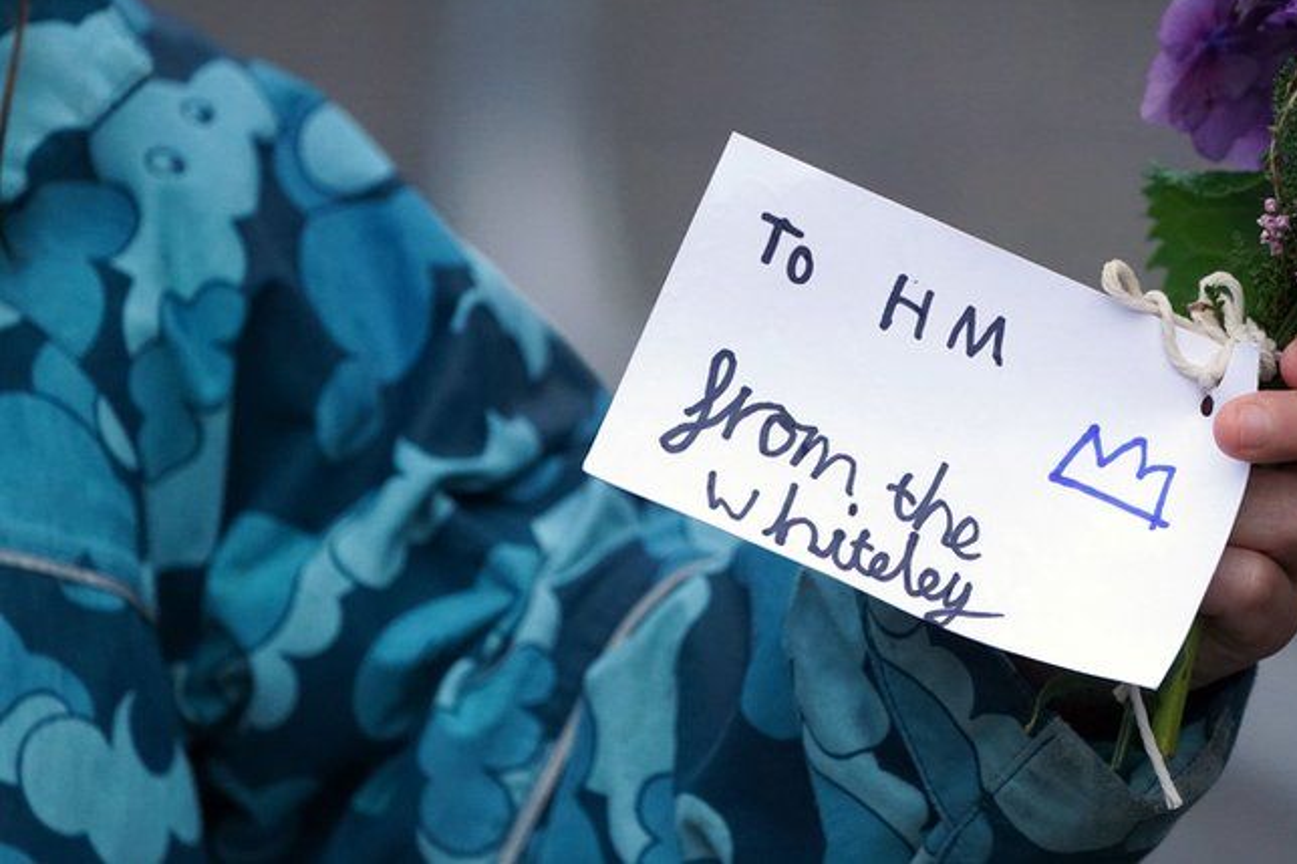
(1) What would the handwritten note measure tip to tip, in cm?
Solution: 10.8 cm
